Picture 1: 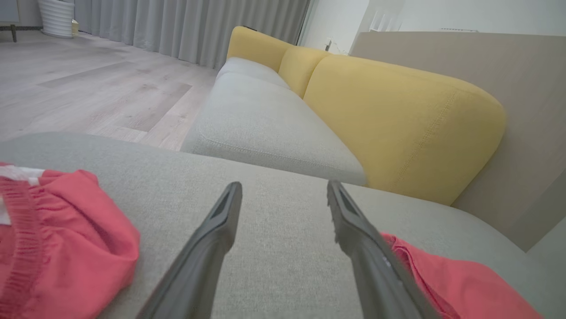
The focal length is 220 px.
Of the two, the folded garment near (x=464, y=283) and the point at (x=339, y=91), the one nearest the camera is the folded garment near (x=464, y=283).
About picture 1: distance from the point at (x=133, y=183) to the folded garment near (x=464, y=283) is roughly 41.5 cm
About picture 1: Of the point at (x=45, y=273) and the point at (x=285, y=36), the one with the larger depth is the point at (x=285, y=36).
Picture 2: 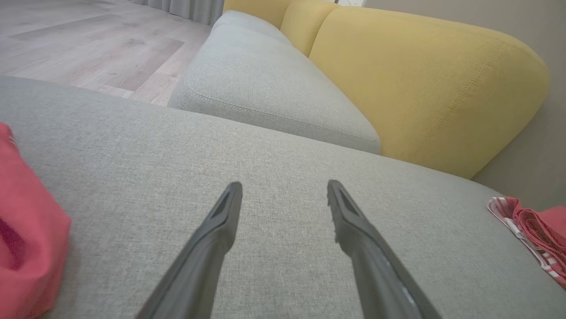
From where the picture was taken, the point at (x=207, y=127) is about 27.9 cm away.
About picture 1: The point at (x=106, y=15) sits 276.9 cm from the camera.
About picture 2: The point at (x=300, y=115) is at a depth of 51.1 cm.
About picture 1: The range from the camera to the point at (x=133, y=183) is 27.2 cm.
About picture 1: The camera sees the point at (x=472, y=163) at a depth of 64.0 cm.
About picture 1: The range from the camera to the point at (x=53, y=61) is 154.4 cm.
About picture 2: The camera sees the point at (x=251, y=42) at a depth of 88.8 cm.
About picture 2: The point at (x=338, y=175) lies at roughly 27.3 cm from the camera.
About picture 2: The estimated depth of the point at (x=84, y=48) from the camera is 116.5 cm.
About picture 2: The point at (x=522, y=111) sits 51.4 cm from the camera.
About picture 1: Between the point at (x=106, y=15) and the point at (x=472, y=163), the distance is 419.3 cm.
